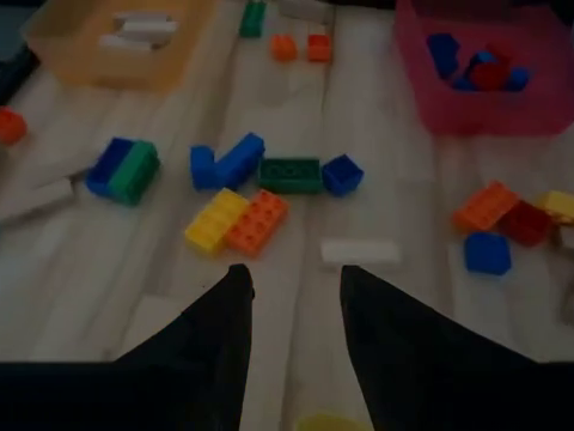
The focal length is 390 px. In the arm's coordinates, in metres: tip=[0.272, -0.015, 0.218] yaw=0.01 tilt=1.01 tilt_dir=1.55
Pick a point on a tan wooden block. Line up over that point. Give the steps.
Tan wooden block: at (26, 202)
Going straight down, the gripper lands at: (266, 429)
Error right in the image ≈ -0.235 m
Error up in the image ≈ 0.192 m
Image right, in the arm's axes = (cos(yaw), sin(yaw)) = (cos(0.01), sin(0.01)) = (1.000, 0.010)
Image up, in the arm's axes = (-sin(yaw), cos(yaw)) = (-0.010, 1.000)
Move = error right × image right + error up × image up = -0.235 × (1.000, 0.010) + 0.192 × (-0.010, 1.000) = (-0.237, 0.190) m
Target = tip + move = (0.272, -0.015) + (-0.237, 0.190) = (0.035, 0.175) m
Length of the move = √((-0.237)² + 0.190²) = 0.304 m
Lined up already (within 0.02 m)? 0.304 ≥ 0.02, so no
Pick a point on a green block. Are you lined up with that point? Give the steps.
Green block: at (289, 175)
Going straight down, the gripper lands at: (266, 429)
Error right in the image ≈ 0.023 m
Error up in the image ≈ 0.225 m
Image right, in the arm's axes = (cos(yaw), sin(yaw)) = (cos(0.01), sin(0.01)) = (1.000, 0.010)
Image up, in the arm's axes = (-sin(yaw), cos(yaw)) = (-0.010, 1.000)
Move = error right × image right + error up × image up = 0.023 × (1.000, 0.010) + 0.225 × (-0.010, 1.000) = (0.021, 0.225) m
Target = tip + move = (0.272, -0.015) + (0.021, 0.225) = (0.293, 0.210) m
Length of the move = √(0.021² + 0.225²) = 0.226 m
Lined up (within 0.02 m)? 0.226 ≥ 0.02, so no
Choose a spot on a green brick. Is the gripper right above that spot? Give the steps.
Green brick: at (135, 172)
Going straight down, the gripper lands at: (266, 429)
Error right in the image ≈ -0.130 m
Error up in the image ≈ 0.218 m
Image right, in the arm's axes = (cos(yaw), sin(yaw)) = (cos(0.01), sin(0.01)) = (1.000, 0.010)
Image up, in the arm's axes = (-sin(yaw), cos(yaw)) = (-0.010, 1.000)
Move = error right × image right + error up × image up = -0.130 × (1.000, 0.010) + 0.218 × (-0.010, 1.000) = (-0.132, 0.217) m
Target = tip + move = (0.272, -0.015) + (-0.132, 0.217) = (0.140, 0.202) m
Length of the move = √((-0.132)² + 0.217²) = 0.254 m
Lined up (within 0.02 m)? 0.254 ≥ 0.02, so no
